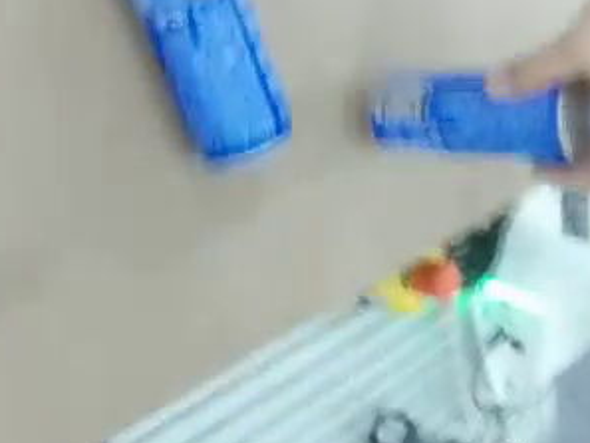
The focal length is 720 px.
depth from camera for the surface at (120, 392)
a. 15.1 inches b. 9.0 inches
a. 15.1 inches
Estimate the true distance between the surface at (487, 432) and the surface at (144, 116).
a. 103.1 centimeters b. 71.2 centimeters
b. 71.2 centimeters
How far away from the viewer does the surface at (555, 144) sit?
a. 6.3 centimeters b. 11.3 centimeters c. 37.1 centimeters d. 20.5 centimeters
c. 37.1 centimeters
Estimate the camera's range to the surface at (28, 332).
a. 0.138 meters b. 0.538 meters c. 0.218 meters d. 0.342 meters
d. 0.342 meters
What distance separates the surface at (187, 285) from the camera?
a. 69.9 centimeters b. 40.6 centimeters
b. 40.6 centimeters
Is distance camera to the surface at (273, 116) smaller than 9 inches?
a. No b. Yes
a. No
